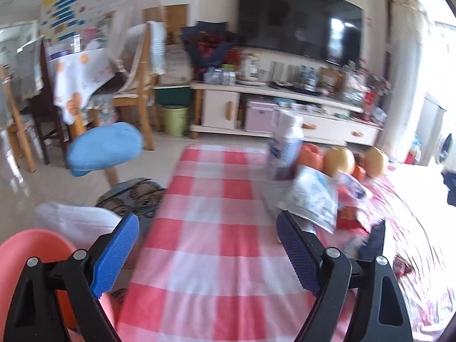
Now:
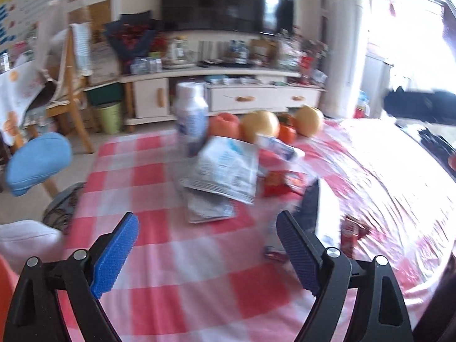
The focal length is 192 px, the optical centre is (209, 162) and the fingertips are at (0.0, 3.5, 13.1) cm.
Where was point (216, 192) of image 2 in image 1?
[307, 218]
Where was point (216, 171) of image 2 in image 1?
[308, 199]
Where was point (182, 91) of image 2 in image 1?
[282, 118]
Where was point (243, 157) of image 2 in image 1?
[326, 189]
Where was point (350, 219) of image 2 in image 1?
[399, 258]
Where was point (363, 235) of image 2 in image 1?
[405, 273]
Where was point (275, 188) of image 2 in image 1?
[347, 222]
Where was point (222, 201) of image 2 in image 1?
[308, 226]
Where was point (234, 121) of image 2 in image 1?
[319, 154]
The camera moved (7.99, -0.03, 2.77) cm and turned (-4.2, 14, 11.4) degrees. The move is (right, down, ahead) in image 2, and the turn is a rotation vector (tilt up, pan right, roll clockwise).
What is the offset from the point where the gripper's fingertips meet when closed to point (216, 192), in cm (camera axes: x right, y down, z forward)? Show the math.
Same point in image 1: (307, 218)
Lens distortion: too large to triangulate
Depth by eye ≈ 24.6 cm
Right of the camera = (x − centre x) × depth ÷ focal length = (216 − 209) × 24.6 ÷ 192 = 0.9 cm
Down from the camera = (y − centre y) × depth ÷ focal length = (192 − 162) × 24.6 ÷ 192 = 3.8 cm
From the fingertips = (right, down, depth) − fingertips = (0.9, 3.8, 24.6) − (0.0, 3.5, 13.1) = (0.9, 0.3, 11.5) cm
If I closed now, would that point be between the fingertips? no
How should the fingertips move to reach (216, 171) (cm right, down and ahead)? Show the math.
Same point in image 1: (308, 199)
Lens distortion: too large to triangulate
Depth by eye ≈ 26.6 cm
Right of the camera = (x − centre x) × depth ÷ focal length = (216 − 209) × 26.6 ÷ 192 = 1.0 cm
Down from the camera = (y − centre y) × depth ÷ focal length = (171 − 162) × 26.6 ÷ 192 = 1.2 cm
From the fingertips = (right, down, depth) − fingertips = (1.0, 1.2, 26.6) − (0.0, 3.5, 13.1) = (1.0, -2.3, 13.5) cm
If I closed now, would that point be between the fingertips? no
